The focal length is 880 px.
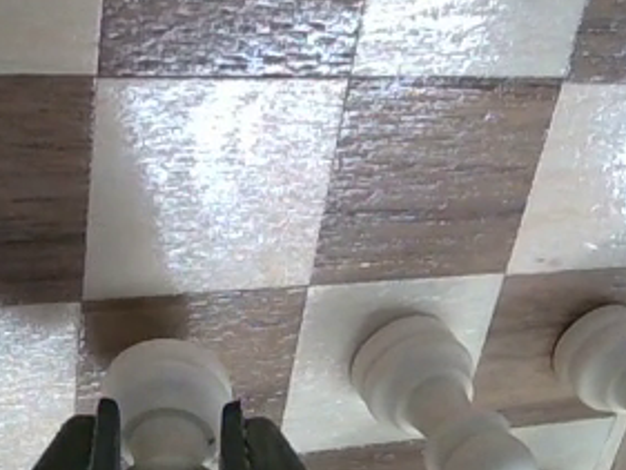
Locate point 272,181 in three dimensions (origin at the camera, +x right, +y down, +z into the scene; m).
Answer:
(-0.005, -0.007, 0.108)

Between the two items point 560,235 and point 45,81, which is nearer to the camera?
point 45,81

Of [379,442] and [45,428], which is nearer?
[45,428]

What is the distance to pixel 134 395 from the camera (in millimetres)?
101

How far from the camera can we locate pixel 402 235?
0.121 m

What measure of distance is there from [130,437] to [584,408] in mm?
87

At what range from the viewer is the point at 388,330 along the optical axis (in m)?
0.127

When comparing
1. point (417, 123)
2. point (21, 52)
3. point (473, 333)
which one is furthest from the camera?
point (473, 333)

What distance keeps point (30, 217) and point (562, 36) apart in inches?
2.75

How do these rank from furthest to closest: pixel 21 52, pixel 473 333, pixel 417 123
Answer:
pixel 473 333
pixel 417 123
pixel 21 52

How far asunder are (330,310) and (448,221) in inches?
0.79

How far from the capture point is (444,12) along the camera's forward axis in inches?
4.16

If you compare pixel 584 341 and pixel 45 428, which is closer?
pixel 45 428

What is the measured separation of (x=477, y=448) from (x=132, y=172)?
0.053 m

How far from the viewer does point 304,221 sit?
113mm

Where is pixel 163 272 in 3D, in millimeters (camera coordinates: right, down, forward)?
(-19, 5, 109)

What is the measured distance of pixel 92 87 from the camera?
93 mm

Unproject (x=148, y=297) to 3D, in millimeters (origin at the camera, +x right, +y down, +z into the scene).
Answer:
(-21, 8, 110)

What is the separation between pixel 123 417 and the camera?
99mm

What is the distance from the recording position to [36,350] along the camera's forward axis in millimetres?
108

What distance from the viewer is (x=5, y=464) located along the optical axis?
0.115 metres

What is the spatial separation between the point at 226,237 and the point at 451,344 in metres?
0.037
